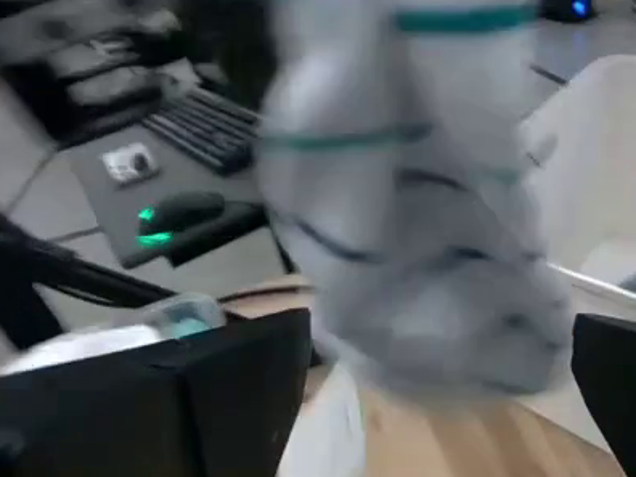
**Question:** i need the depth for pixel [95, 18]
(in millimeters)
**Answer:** 150

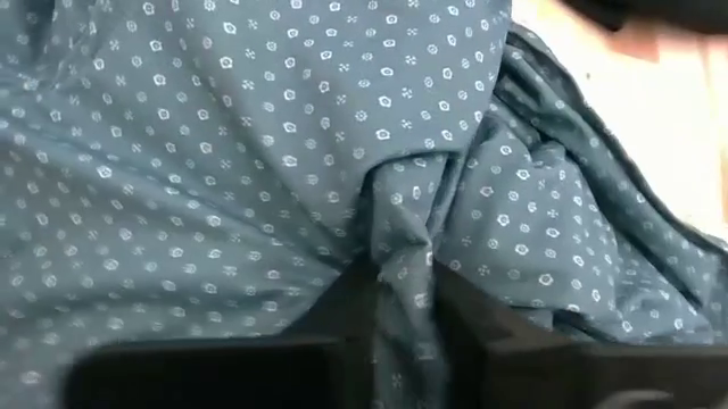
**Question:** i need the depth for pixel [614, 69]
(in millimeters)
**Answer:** 226

